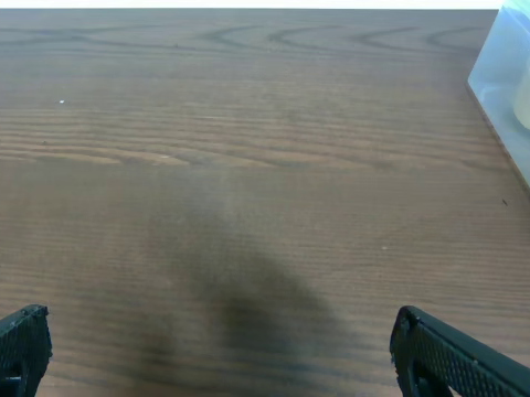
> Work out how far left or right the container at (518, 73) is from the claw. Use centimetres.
It's 28.0 cm right.
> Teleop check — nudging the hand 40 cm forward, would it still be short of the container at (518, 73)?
No
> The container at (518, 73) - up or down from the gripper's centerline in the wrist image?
Camera frame says up.
